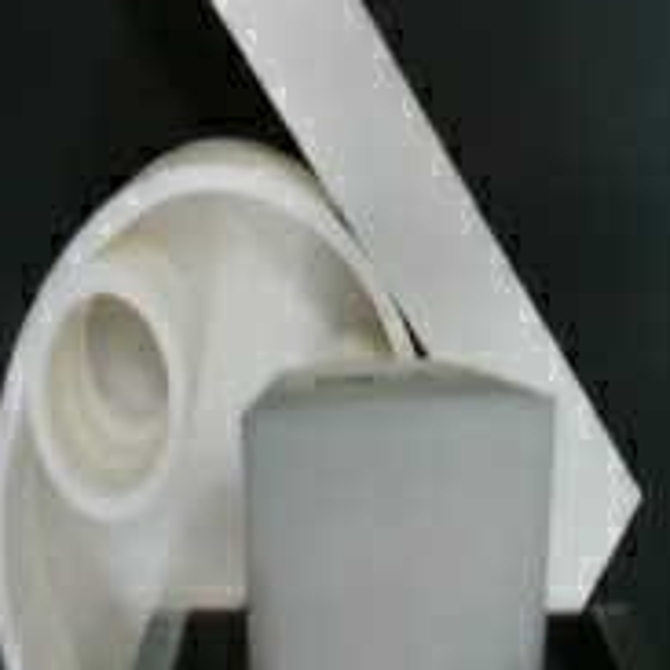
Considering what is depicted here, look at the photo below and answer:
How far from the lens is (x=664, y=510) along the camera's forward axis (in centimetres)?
17.2

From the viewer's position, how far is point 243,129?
0.148 meters

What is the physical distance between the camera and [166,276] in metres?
0.134

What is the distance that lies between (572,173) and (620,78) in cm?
1.8

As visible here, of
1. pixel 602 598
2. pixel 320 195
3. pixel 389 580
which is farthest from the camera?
pixel 602 598

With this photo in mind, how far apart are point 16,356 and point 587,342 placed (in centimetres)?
14.4

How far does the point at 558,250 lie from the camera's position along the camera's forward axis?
0.519 ft

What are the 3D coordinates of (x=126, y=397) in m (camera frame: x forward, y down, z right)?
(0.148, 0.009, -0.053)

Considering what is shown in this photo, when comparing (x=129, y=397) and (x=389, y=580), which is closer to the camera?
(x=389, y=580)

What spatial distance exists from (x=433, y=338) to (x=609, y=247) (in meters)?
0.063

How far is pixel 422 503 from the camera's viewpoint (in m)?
0.068

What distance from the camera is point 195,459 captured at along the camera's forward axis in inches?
5.96

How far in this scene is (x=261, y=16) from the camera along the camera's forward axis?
4.60 inches

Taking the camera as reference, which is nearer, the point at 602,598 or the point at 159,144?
the point at 159,144

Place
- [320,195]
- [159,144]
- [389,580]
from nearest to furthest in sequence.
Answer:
[389,580], [320,195], [159,144]

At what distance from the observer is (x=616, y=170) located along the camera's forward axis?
0.156 m

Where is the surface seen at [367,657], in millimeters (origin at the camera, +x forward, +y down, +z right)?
(70, 22, 4)

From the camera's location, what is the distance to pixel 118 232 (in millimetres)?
129

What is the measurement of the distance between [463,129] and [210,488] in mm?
85

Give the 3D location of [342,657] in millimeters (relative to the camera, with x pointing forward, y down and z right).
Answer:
(70, 22, 1)

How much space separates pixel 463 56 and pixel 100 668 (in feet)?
0.426
